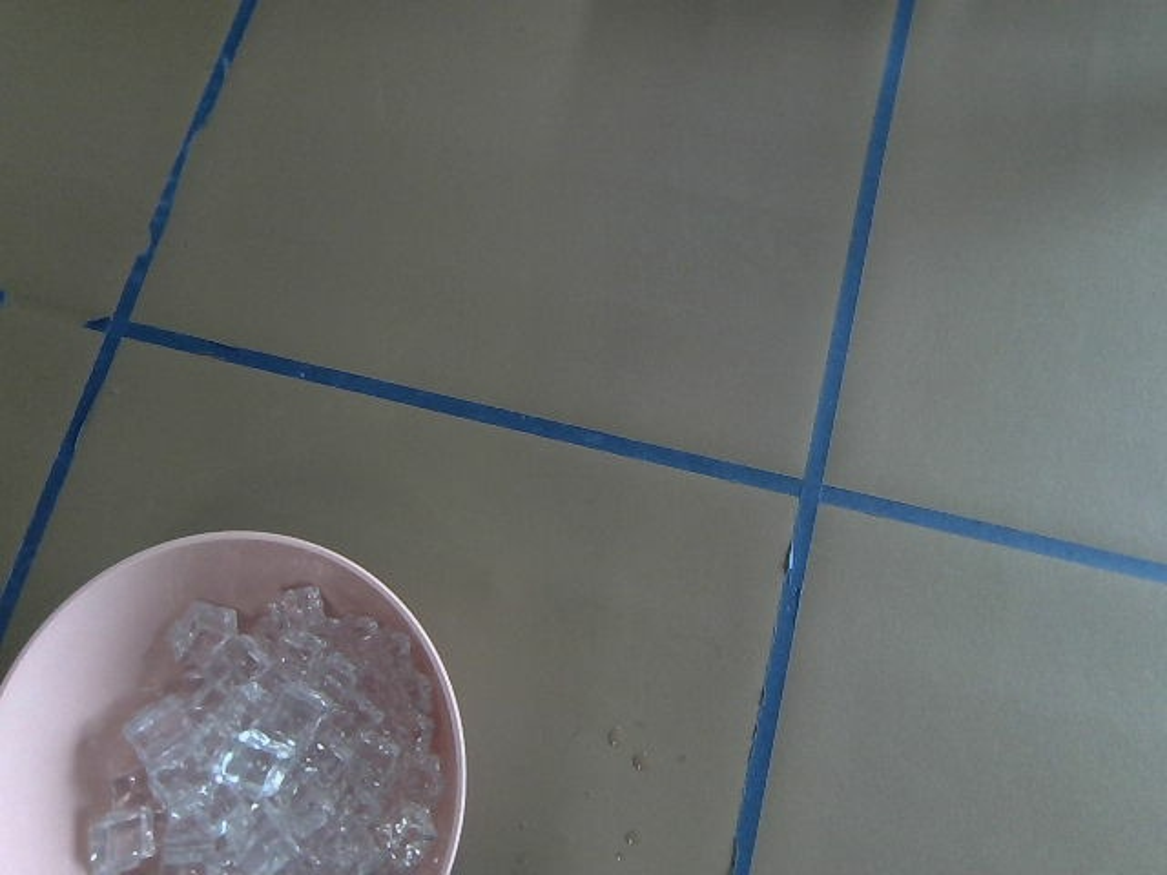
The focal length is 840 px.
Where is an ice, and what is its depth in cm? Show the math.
Location: (119, 837)
Opposite edges: (90, 843), (154, 838)
Apparent size = sqrt((154 - 90)^2 + (843 - 838)^2) = 64 px
True size ≈ 2.9 cm
Depth = focal length * true size / apparent size = 840 * 2.9 / 64 = 38.1 cm
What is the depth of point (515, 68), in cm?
52.0
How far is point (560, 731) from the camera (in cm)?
43.0
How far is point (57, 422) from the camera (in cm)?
47.3
